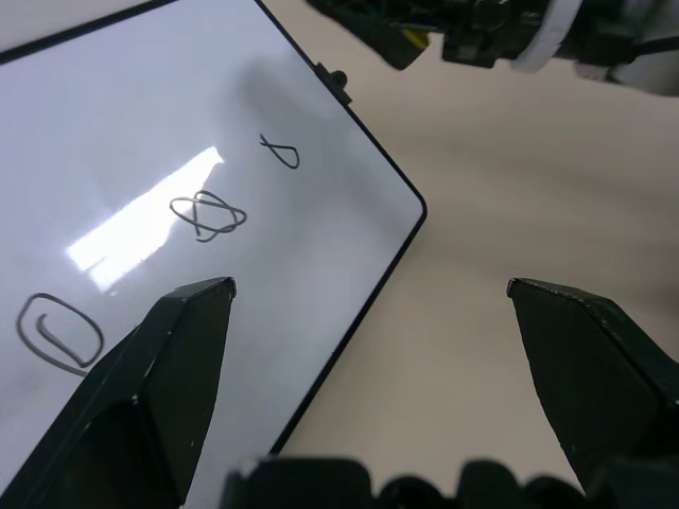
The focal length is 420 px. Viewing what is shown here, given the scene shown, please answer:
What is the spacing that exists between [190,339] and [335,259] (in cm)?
17.1

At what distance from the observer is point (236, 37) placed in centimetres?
24.8

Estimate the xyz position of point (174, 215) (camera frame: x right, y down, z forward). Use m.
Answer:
(-0.077, -0.018, 0.195)

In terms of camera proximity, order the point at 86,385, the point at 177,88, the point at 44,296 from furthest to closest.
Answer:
the point at 177,88 > the point at 44,296 > the point at 86,385

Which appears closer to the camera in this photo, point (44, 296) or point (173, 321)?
point (173, 321)

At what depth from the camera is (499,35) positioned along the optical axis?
191 millimetres

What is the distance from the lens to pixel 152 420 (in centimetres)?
6.1

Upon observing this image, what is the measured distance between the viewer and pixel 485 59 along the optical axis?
0.207m

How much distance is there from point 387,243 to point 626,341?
20.7 cm

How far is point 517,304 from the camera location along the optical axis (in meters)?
0.105

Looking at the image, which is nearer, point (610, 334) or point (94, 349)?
point (610, 334)

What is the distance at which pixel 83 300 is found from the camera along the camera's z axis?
0.163 meters

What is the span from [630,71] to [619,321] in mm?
187

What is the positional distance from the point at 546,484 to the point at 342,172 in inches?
8.96

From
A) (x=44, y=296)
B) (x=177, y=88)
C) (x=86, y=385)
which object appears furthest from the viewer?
(x=177, y=88)

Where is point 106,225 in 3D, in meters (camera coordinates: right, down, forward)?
(-0.099, -0.012, 0.177)

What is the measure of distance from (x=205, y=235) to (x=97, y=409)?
149 millimetres

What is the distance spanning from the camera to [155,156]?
0.653 ft

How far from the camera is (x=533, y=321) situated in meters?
0.096

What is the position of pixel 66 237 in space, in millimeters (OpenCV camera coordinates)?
(-110, -7, 167)

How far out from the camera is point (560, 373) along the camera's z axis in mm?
82

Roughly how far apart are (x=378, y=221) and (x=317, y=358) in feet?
0.328

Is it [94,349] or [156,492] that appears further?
[94,349]
